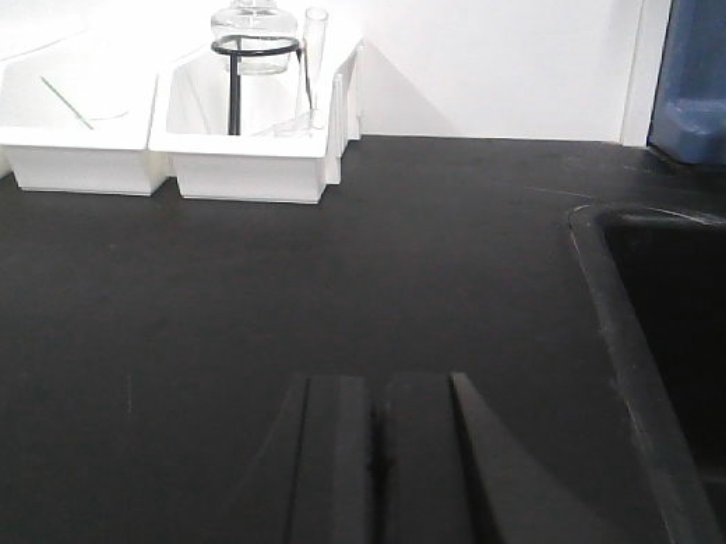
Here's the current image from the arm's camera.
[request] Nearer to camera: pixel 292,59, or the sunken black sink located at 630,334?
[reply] The sunken black sink located at 630,334.
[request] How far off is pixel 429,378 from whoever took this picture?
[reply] 113 millimeters.
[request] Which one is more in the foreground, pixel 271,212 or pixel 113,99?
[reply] Pixel 271,212.
